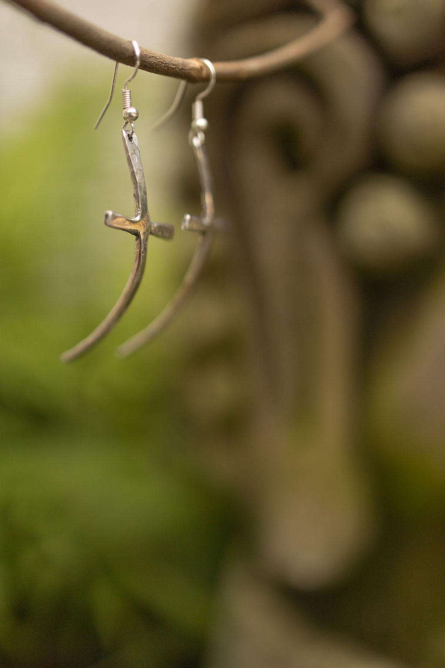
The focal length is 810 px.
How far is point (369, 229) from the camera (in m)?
0.206
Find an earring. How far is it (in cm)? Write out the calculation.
Pixel: (124, 223)
Opposite edges: (95, 343), (135, 41)
Size in pixels = √((135 - 95)² + (343 - 41)²) = 305 px
Actual size ≈ 5.5 cm
Distance from the camera = focal length · actual size / size in pixels = 810 · 5.5 / 305 = 14.6 cm
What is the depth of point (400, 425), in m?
0.208
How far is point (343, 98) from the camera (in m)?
0.204
